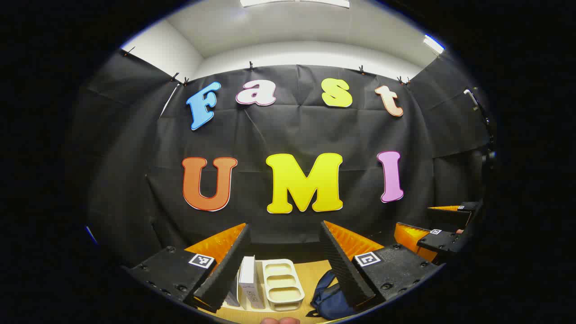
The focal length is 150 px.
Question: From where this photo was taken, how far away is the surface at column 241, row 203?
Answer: Approximately 55.8 centimetres.

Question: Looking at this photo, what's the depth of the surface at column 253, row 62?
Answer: Around 71.7 centimetres.

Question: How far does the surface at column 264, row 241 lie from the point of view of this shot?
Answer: That's 53.5 centimetres.

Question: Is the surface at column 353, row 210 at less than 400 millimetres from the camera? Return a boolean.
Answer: false

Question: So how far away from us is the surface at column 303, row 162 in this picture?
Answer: It's 58.9 centimetres away.

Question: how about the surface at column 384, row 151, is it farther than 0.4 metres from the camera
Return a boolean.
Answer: true

